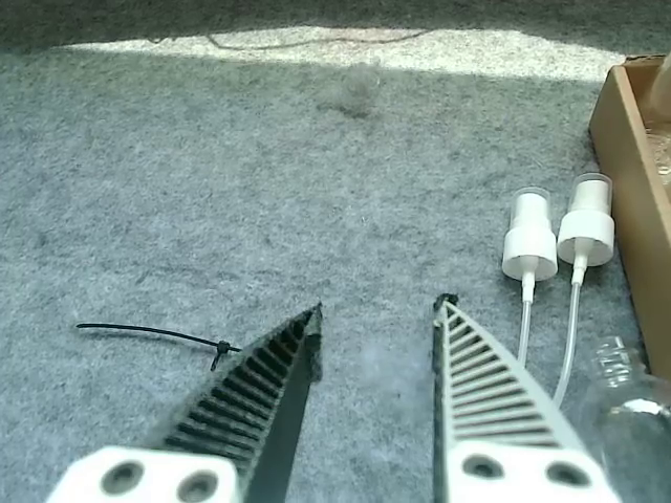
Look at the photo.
depth to the point at (331, 399) (cm)	20.4
lens-to-point at (74, 431) distance (cm)	21.1
the point at (67, 53) camera distance (cm)	34.1
nearer item, the point at (354, 422) vs the point at (260, 428)	point at (260, 428)
the point at (451, 186) observed depth (cm)	25.0
